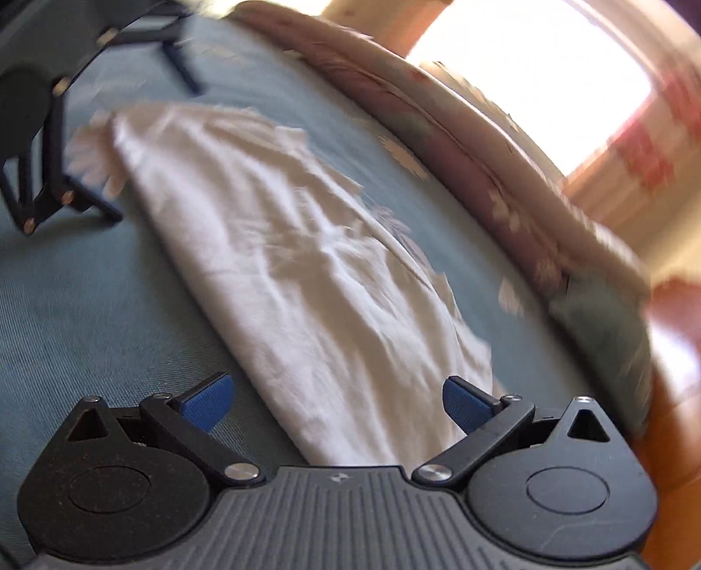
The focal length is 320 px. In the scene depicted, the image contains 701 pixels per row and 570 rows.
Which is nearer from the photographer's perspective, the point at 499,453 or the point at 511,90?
the point at 499,453

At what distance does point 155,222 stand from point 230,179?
0.309 feet

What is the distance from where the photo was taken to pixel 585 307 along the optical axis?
601mm

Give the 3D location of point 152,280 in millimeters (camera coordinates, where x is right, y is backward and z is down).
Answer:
(-112, -162, -4)

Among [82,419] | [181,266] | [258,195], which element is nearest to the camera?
[82,419]

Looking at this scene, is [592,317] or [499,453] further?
[592,317]

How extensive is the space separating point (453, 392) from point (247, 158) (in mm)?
284

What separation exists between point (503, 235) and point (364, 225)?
0.574 m

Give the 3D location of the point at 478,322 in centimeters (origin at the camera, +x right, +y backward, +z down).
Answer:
(16.2, -39.1, 4.6)

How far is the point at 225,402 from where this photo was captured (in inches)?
4.52

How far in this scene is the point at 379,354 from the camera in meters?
0.229

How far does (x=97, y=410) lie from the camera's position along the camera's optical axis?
6.4cm

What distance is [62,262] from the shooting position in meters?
0.126

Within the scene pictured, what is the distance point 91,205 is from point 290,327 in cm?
14.9

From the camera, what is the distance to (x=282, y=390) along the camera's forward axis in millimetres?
169

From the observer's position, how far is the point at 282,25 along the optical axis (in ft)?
3.113

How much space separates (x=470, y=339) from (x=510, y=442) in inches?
10.80

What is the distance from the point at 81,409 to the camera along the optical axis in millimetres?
63

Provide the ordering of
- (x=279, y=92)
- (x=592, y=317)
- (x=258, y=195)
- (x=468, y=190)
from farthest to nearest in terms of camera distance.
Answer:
(x=468, y=190), (x=592, y=317), (x=279, y=92), (x=258, y=195)

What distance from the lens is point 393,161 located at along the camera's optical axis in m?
0.632

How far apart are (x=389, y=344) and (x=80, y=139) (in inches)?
11.84

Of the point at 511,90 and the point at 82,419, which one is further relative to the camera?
the point at 511,90

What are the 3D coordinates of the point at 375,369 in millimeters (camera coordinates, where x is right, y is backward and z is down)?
(17, -221, 58)
